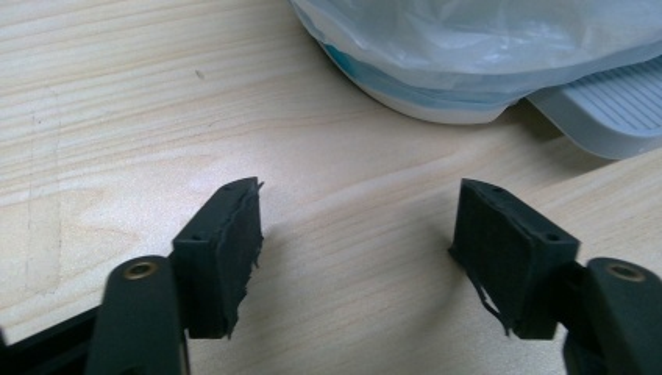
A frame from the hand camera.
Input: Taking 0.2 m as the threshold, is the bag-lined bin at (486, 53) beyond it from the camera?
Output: No
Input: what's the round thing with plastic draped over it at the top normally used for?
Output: holding rubbish
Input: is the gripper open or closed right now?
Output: It's open, with nothing between the fingers.
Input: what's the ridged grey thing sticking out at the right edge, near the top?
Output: looks like a bin's foot pedal
